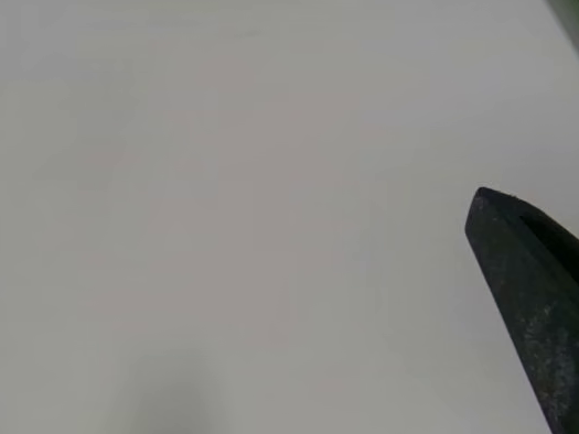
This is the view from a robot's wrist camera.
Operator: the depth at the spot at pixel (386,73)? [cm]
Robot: Its depth is about 32.9 centimetres.
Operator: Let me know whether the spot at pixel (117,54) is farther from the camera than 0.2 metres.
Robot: yes
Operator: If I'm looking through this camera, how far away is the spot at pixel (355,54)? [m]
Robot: 0.337 metres from the camera.
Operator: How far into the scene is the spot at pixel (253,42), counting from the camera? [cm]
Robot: Its depth is about 34.0 centimetres.
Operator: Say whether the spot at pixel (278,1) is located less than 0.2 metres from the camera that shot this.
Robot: no
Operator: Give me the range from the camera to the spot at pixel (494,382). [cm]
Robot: The spot at pixel (494,382) sits about 24.7 centimetres away.
